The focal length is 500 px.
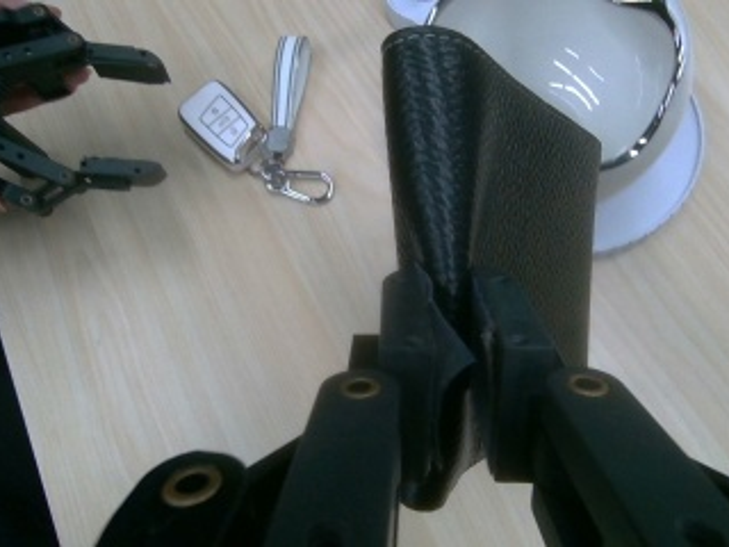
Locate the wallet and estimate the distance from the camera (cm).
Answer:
(500,181), 14.3 cm

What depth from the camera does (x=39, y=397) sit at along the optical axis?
324mm

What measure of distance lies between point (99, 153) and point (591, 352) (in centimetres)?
35.6

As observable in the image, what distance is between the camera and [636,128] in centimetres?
20.7

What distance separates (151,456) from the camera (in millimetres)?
301

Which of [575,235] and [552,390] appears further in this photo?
[575,235]

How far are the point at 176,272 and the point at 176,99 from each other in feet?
0.436

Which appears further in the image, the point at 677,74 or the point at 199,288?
the point at 199,288

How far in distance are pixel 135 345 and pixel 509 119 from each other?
10.75 inches

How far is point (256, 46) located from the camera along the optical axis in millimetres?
373

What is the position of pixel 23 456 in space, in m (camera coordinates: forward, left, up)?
(0.379, 0.248, -0.135)

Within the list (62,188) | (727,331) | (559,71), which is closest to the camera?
(559,71)

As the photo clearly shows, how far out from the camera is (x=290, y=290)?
314 millimetres

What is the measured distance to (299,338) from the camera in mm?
304

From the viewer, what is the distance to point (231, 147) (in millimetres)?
333

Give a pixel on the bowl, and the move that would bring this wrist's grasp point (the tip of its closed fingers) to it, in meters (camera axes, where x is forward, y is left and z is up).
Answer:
[613,78], offset (0.102, -0.095, 0.094)

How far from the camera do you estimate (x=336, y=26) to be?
0.366m

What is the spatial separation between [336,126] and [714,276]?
252 mm

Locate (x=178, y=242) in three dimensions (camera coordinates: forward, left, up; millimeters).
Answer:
(337, 122, 20)
